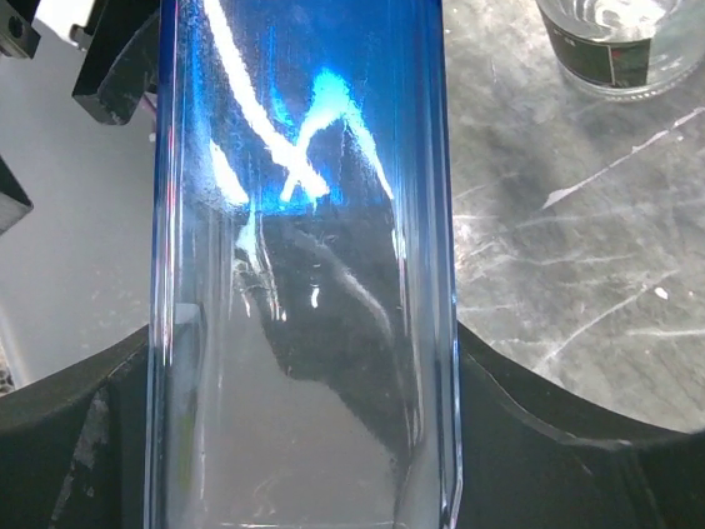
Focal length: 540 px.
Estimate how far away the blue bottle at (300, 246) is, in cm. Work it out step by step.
Physical size ≈ 5.9 cm
Opposite edges: (154, 246), (451, 246)
Apparent size = 451 − 154 = 297 px
Depth = focal length × physical size / apparent size = 540 × 5.9 / 297 = 10.7 cm
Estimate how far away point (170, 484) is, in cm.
10.1
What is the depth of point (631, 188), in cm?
34.8
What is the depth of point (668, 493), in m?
0.04
